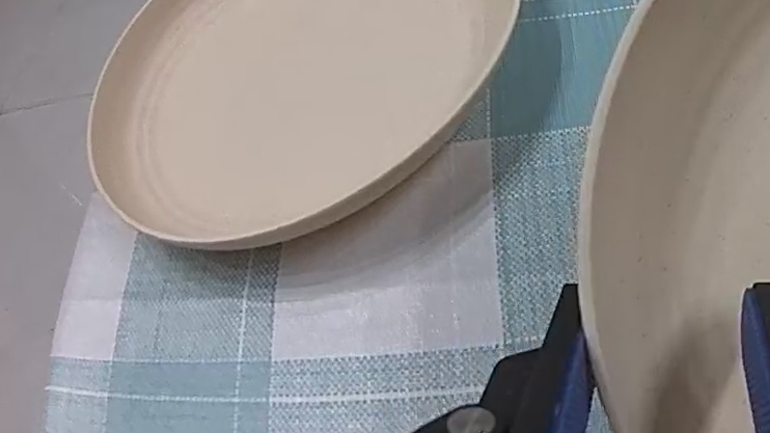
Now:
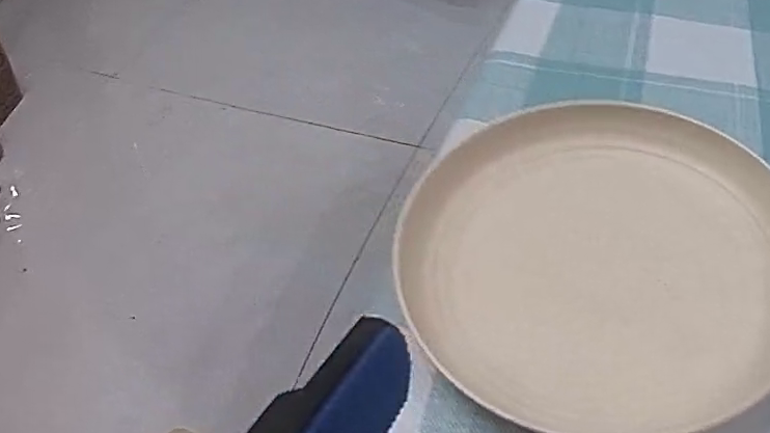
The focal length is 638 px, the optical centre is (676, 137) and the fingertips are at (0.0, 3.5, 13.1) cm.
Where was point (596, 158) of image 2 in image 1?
out of view
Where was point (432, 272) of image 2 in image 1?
[138, 125]
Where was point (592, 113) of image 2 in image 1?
out of view
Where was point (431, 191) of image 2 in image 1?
[132, 48]
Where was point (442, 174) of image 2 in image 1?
[144, 29]
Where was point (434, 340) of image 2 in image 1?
[123, 190]
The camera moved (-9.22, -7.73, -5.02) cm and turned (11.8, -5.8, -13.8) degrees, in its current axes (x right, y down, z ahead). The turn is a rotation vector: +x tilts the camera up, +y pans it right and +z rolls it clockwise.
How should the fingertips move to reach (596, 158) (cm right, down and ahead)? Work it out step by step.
Match in image 1: out of view, so can't triangulate
Estimated depth ≈ 34.5 cm
Right of the camera = (x - centre x) * depth / focal length = (596 - 676) * 34.5 / 638 = -4.3 cm
Down from the camera = (y - centre y) * depth / focal length = (158 - 137) * 34.5 / 638 = 1.1 cm
Offset = (right, down, depth) - fingertips = (-4.3, 1.1, 34.5) - (0.0, 3.5, 13.1) = (-4.3, -2.4, 21.4) cm
Would the fingertips close on that exact spot? no
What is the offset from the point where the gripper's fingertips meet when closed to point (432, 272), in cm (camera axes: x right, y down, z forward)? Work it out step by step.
Match in image 1: (138, 125)
Lens distortion: too large to triangulate
Estimated depth ≈ 27.4 cm
Right of the camera ≈ -11.2 cm
Down from the camera ≈ 6.2 cm
Offset = (right, down, depth) - fingertips = (-11.2, 6.2, 27.4) - (0.0, 3.5, 13.1) = (-11.2, 2.7, 14.3) cm
Would the fingertips close on that exact spot? no
